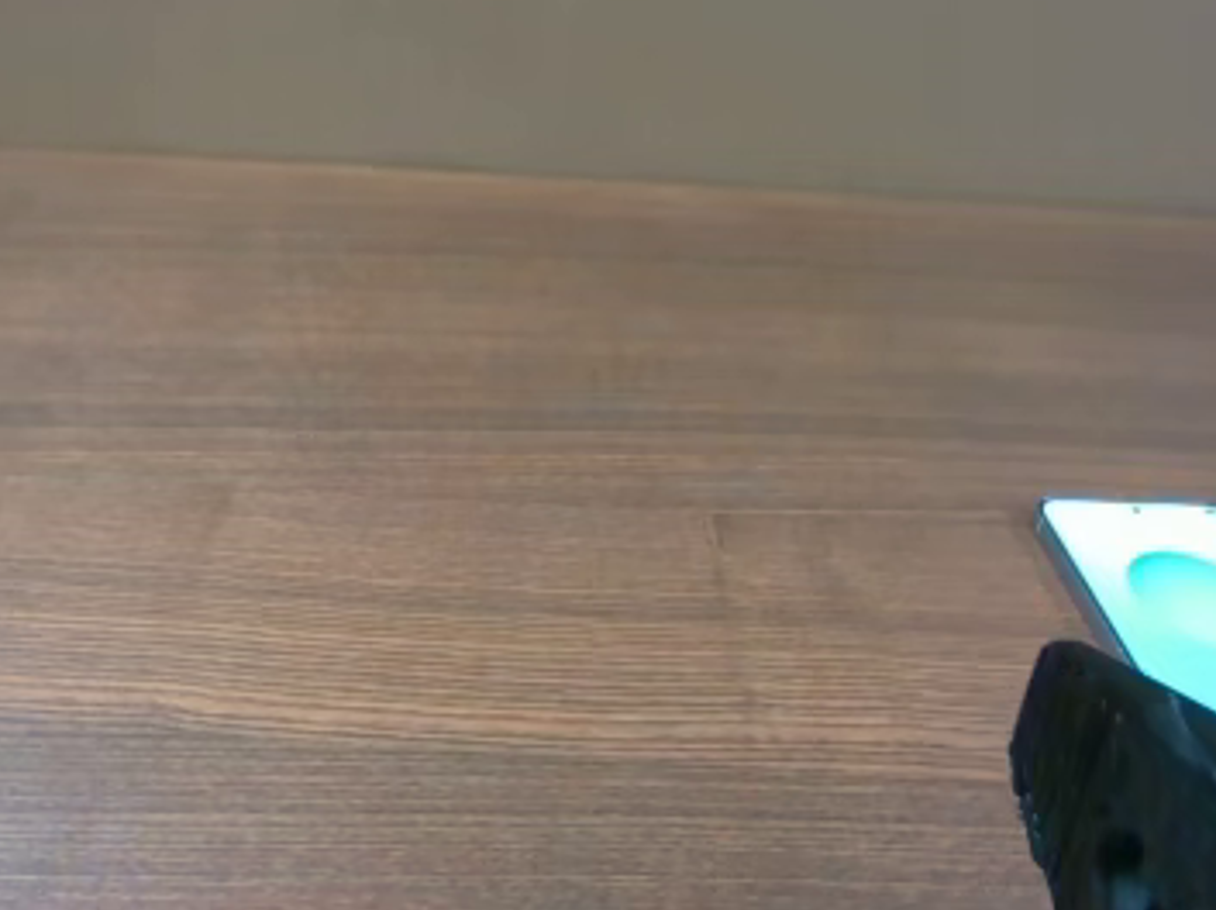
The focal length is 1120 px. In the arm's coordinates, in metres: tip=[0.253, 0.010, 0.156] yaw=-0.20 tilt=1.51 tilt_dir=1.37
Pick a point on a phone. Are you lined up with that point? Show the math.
Phone: at (1183, 591)
Where the gripper would land if lowered straight down: below the picture
Error right in the picture ~ 0.233 m
Error up in the picture ~ 0.197 m
Picture right, in the arm's axes = (cos(yaw), sin(yaw)) = (cos(-0.20), sin(-0.20)) = (0.980, -0.199)
Picture up, in the arm's axes = (-sin(yaw), cos(yaw)) = (0.199, 0.980)
Move = error right * picture right + error up * picture up = 0.233 * (0.980, -0.199) + 0.197 * (0.199, 0.980) = (0.268, 0.147) m
Goal = tip + move = (0.253, 0.010) + (0.268, 0.147) = (0.521, 0.157) m
Distance to move = sqrt(0.268**2 + 0.147**2) = 0.306 m
Lined up (within 0.02 m)? 0.306 >= 0.02, so no
